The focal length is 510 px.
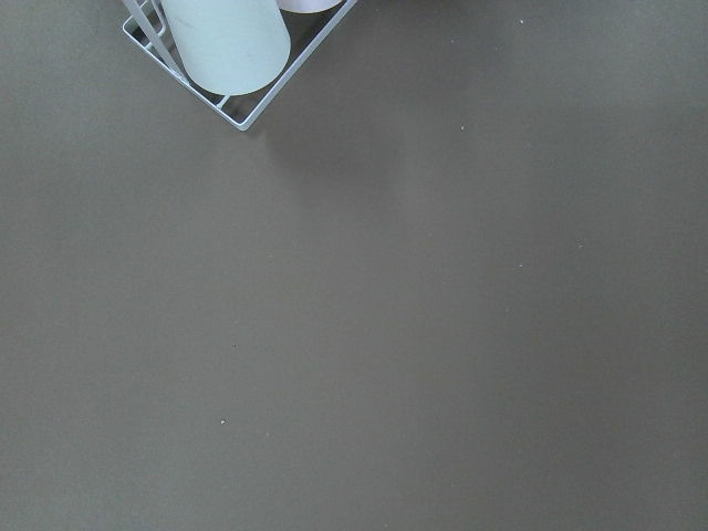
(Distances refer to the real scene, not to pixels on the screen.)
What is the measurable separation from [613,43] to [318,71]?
26.7cm

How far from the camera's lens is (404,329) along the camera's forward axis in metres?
0.44

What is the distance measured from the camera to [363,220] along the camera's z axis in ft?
1.47

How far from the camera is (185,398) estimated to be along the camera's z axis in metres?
0.43

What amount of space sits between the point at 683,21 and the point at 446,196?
0.27 m

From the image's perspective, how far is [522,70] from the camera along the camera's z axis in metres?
0.46

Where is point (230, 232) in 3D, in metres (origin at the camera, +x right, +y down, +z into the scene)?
(-0.107, -0.031, 0.444)

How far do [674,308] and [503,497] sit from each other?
219 millimetres

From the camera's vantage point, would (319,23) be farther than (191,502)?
Yes

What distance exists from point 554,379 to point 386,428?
0.15 m

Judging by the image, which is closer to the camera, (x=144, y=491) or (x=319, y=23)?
(x=144, y=491)

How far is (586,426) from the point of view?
436mm

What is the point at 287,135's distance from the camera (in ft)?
1.48

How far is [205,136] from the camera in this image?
450mm

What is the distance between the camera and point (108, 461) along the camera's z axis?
1.403 ft

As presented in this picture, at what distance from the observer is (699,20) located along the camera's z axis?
465 mm

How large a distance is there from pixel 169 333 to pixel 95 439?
106 mm

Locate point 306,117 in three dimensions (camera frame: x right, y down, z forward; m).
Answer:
(-0.042, -0.133, 0.452)

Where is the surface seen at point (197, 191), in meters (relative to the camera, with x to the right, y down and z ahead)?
(-0.136, -0.066, 0.446)
